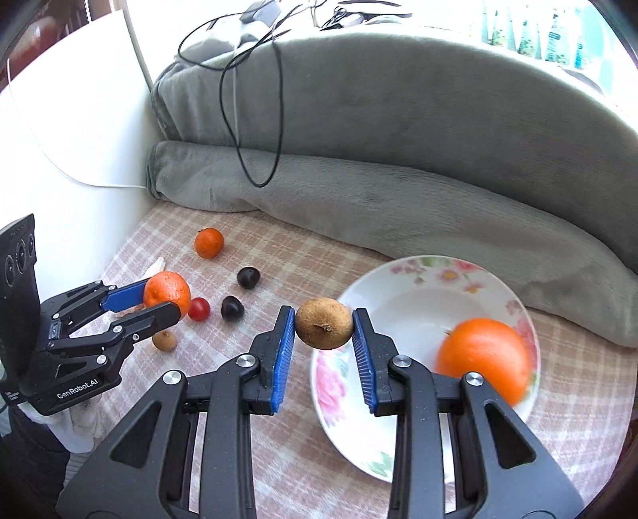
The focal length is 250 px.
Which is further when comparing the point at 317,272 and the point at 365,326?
the point at 317,272

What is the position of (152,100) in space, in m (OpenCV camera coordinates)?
(-0.285, -0.258, 0.283)

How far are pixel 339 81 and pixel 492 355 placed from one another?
0.23m

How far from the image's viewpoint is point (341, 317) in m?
0.11

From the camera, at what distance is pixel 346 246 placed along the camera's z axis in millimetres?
257

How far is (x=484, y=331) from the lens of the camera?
11.9cm

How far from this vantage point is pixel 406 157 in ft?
0.68

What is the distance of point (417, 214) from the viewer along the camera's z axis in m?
0.20

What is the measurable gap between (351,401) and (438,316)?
0.322ft

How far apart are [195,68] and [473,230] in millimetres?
377

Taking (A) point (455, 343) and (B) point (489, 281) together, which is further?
(B) point (489, 281)

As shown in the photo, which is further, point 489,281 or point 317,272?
point 317,272

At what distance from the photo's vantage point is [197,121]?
0.983ft

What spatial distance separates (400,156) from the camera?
0.21 metres

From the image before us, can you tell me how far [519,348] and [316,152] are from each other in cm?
25.7

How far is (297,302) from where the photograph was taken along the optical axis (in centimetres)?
22.5

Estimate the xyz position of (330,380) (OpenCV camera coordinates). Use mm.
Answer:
(7, 88, 153)

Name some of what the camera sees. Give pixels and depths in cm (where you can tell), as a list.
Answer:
- tomato (198, 308): 21.4 cm
- round brown fruit (324, 329): 10.8 cm
- flowered plate (419, 296): 19.1 cm
- cloth (319, 479)
- orange (485, 359): 11.0 cm
- tangerine (208, 242): 25.7 cm
